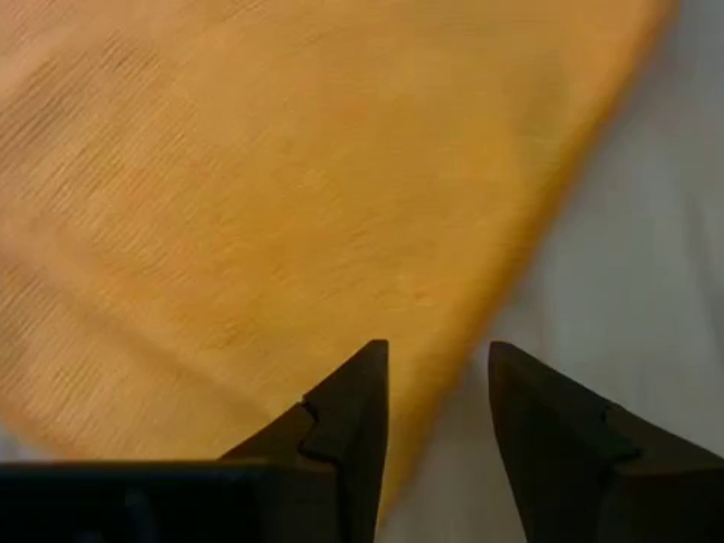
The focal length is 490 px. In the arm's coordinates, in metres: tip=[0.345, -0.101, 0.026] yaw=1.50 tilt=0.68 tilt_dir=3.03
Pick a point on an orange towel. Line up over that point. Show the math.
Orange towel: pixel (237, 183)
Where the gripper would land: (432, 372)
Gap right in the picture ≈ -0.055 m
Gap up in the picture ≈ 0.052 m
Picture right, in the arm's axes = (cos(yaw), sin(yaw)) = (cos(1.50), sin(1.50)) = (0.071, 0.997)
Picture up, in the arm's axes = (-sin(yaw), cos(yaw)) = (-0.997, 0.071)
Move = gap right * picture right + gap up * picture up = -0.055 * (0.071, 0.997) + 0.052 * (-0.997, 0.071) = (-0.056, -0.051) m
Target = tip + move = (0.345, -0.101) + (-0.056, -0.051) = (0.289, -0.152) m
Distance to move = sqrt((-0.056)^2 + (-0.051)^2) = 0.076 m
Lined up to begin with (within 0.02 m)? 0.076 >= 0.02, so no
